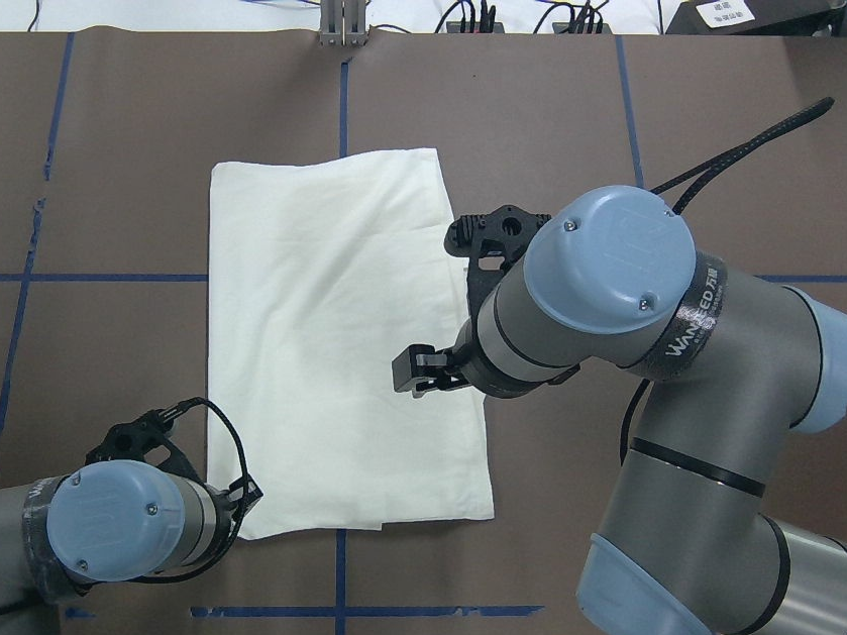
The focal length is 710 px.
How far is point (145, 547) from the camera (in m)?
0.445
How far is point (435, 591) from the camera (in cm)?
76.6
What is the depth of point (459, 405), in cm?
82.8
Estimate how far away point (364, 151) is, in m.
0.947
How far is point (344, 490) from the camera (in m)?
0.782
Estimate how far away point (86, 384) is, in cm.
85.0
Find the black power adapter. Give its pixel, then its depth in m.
(686, 17), 1.125 m
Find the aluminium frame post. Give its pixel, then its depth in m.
(342, 23), 0.992 m
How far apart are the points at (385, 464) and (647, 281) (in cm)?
49.0
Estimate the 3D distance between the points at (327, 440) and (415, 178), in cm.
37.5
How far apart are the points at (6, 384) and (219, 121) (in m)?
0.448
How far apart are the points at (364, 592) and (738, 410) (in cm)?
48.6
